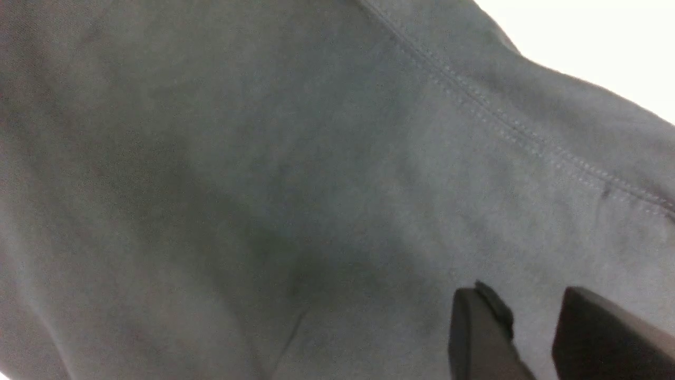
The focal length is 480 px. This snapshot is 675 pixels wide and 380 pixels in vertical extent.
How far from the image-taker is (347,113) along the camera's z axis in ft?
0.668

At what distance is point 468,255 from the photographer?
7.96 inches

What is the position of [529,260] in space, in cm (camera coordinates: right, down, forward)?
(7.8, 2.6, 20.3)

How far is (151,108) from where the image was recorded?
0.682 ft

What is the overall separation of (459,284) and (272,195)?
0.088 meters

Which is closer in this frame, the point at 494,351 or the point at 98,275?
the point at 494,351

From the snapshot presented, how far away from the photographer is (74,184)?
0.211m

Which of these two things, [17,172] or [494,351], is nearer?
[494,351]

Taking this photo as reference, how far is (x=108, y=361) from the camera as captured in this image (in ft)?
0.668

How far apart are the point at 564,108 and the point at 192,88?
0.521 ft

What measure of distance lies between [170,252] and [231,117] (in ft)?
0.213

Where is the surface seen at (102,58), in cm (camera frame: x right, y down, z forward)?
(-10.7, -6.1, 21.0)

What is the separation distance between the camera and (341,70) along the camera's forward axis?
205 millimetres

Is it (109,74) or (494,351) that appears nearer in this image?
(494,351)

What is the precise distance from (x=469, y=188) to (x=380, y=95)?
2.14 inches

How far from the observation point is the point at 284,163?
0.204 meters

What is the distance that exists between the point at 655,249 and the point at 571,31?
100mm

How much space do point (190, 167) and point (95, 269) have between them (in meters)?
0.060

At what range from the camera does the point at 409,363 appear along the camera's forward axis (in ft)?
0.669

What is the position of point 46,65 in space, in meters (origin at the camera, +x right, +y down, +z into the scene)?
(-0.132, -0.059, 0.211)

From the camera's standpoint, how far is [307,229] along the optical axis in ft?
0.668
